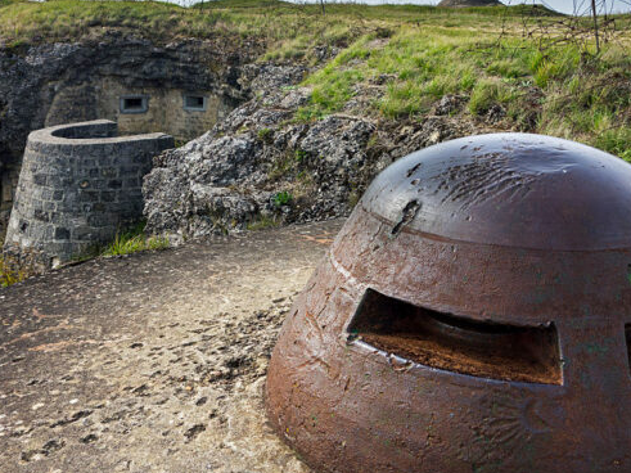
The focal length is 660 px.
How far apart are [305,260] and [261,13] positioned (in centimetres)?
1432

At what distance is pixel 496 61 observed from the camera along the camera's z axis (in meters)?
9.54

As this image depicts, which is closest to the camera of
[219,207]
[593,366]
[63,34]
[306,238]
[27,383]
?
[593,366]

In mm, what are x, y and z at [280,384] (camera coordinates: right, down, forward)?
(-138, 592, 2644)

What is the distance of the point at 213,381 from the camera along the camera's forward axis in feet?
10.4

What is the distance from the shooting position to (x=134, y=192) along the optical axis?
1125 centimetres

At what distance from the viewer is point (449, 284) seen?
7.27 ft

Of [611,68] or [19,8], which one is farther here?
[19,8]

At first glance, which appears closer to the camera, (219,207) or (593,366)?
(593,366)

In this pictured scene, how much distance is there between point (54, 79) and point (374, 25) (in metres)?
7.57

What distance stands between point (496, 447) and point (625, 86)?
7.40 m

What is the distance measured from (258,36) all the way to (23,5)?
319 inches

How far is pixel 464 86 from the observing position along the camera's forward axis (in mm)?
8749

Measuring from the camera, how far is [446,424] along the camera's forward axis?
2137 mm

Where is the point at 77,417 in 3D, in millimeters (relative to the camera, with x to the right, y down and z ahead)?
(-1060, 806, 2980)

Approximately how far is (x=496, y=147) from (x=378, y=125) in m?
5.61

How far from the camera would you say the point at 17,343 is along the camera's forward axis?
3871 millimetres

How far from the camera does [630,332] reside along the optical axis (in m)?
2.31

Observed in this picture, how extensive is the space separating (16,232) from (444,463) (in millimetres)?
11123

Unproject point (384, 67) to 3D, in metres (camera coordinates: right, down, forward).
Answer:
(1.08, -2.63, 10.34)

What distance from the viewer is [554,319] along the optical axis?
2.12 m

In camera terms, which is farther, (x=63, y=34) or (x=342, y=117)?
(x=63, y=34)

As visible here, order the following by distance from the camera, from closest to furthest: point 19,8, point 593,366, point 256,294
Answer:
point 593,366, point 256,294, point 19,8
